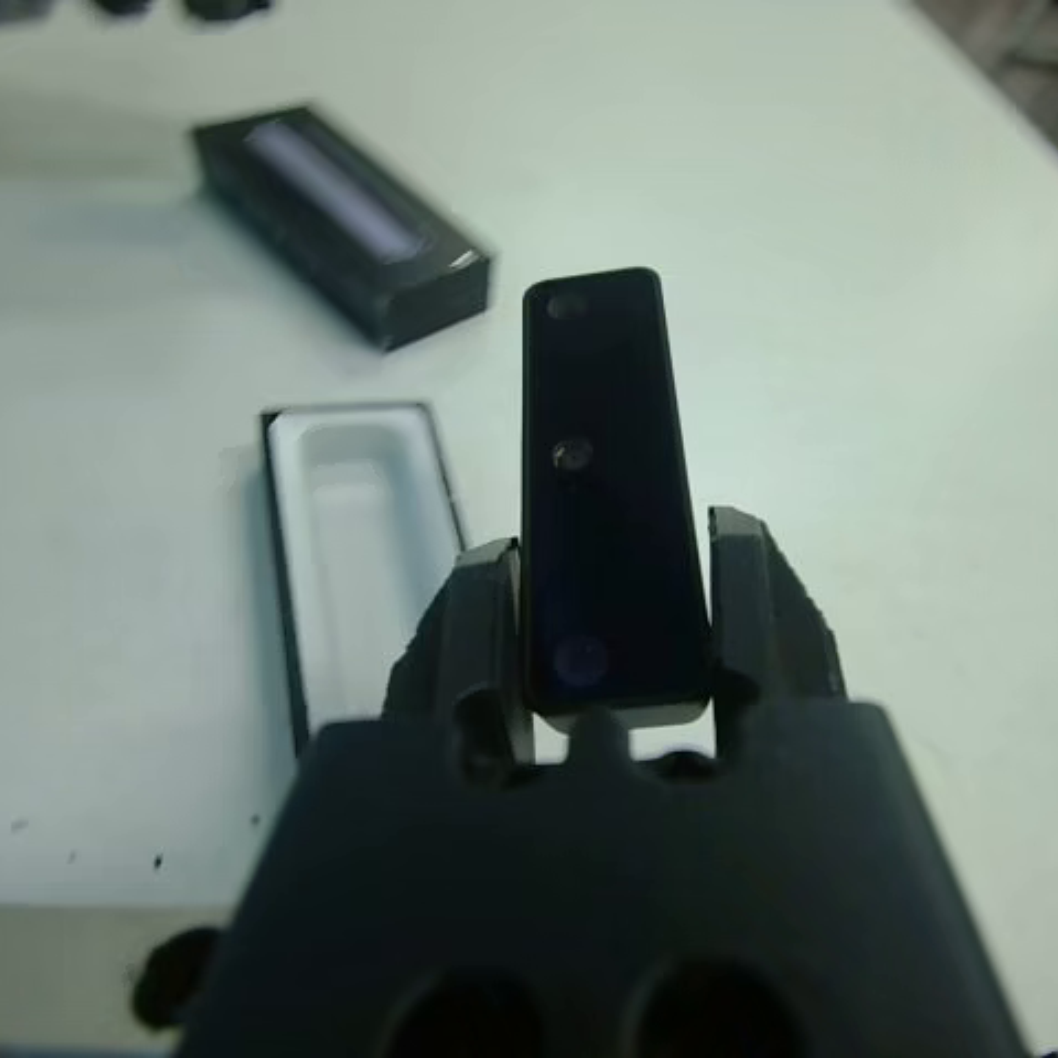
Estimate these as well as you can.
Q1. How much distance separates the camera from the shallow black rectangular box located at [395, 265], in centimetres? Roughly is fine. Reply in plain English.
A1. Looks like 23 centimeters.

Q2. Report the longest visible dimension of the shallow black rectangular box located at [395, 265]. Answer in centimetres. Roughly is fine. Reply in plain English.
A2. 11 centimeters or so.

